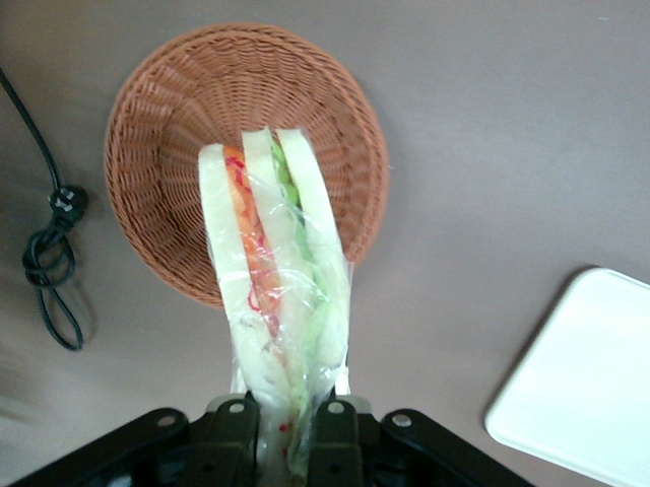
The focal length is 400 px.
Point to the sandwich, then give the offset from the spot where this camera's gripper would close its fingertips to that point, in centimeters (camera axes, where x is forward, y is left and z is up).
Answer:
(272, 294), offset (-3.0, 0.6, 3.7)

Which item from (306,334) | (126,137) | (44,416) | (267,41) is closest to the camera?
(306,334)

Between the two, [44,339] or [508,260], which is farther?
[44,339]

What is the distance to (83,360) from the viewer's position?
0.540 metres

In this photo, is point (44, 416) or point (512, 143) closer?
point (512, 143)

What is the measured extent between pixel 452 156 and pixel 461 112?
47 millimetres

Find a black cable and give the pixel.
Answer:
(51, 254)

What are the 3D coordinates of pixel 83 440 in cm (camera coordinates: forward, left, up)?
(58.0, 36.1, -28.5)

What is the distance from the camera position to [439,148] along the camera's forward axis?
0.431 meters

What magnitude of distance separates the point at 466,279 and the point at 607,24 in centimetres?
29.4

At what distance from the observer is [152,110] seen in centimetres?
41.3

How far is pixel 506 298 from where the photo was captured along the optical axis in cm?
47.6

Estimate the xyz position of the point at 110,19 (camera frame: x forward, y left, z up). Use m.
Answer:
(0.416, 0.231, 0.243)

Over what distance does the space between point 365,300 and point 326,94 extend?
24.3 centimetres

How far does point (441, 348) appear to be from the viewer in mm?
500

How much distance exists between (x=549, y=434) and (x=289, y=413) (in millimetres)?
537

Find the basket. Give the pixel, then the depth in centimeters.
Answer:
(163, 152), 44.1 centimeters

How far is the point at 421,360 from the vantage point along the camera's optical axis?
507 mm

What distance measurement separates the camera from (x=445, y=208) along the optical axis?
1.475 ft

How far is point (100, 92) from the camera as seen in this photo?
43.7cm
